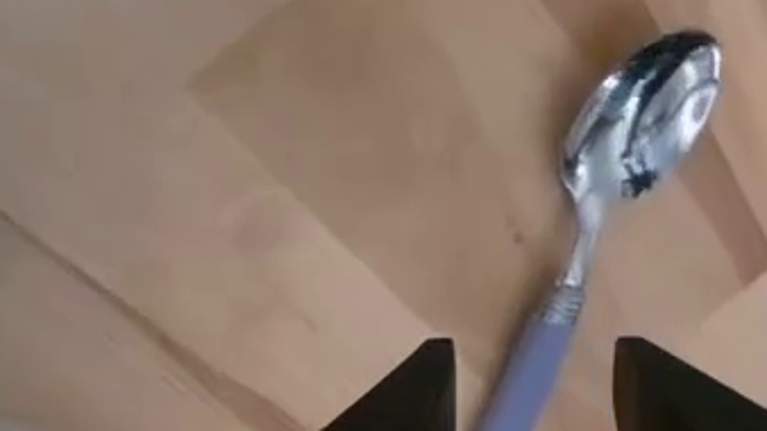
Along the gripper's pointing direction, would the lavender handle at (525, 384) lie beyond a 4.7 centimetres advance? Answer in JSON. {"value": true}
